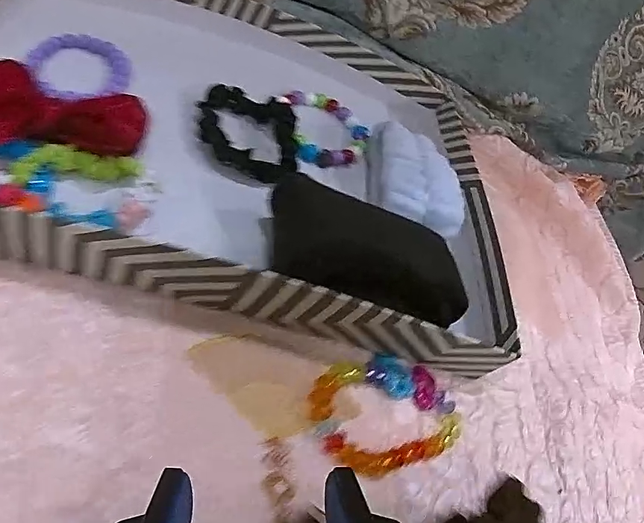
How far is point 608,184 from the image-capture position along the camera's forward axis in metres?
0.513

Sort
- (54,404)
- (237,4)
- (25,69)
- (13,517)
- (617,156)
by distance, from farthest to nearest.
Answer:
(617,156) > (237,4) > (25,69) > (54,404) > (13,517)

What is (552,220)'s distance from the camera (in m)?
0.396

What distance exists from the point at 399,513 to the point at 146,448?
10.7 centimetres

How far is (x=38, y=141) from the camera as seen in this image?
0.561 feet

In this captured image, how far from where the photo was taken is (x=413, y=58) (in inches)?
14.88

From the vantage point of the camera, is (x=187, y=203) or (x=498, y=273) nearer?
(x=187, y=203)

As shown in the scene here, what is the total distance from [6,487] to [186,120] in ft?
0.640

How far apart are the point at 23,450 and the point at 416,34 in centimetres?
40.0

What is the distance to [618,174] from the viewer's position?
1.695 feet

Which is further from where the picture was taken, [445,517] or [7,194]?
[445,517]

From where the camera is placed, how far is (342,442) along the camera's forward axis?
17.2 cm

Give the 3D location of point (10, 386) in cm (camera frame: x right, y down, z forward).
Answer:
(-10.4, 3.7, 12.3)

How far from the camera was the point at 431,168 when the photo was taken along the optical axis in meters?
0.260

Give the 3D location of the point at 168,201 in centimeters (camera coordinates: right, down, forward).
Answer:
(-6.8, -2.9, 19.9)

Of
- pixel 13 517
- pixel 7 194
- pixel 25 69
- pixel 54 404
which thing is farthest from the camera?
pixel 25 69

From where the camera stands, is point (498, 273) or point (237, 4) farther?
point (237, 4)

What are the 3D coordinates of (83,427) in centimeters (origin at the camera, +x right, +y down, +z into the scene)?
(-7.9, 5.3, 13.0)

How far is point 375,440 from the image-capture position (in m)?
0.184

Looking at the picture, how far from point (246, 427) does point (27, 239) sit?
10.7 cm

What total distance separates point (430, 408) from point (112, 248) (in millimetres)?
159

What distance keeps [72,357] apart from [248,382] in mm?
68

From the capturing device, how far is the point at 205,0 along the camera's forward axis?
0.910 ft
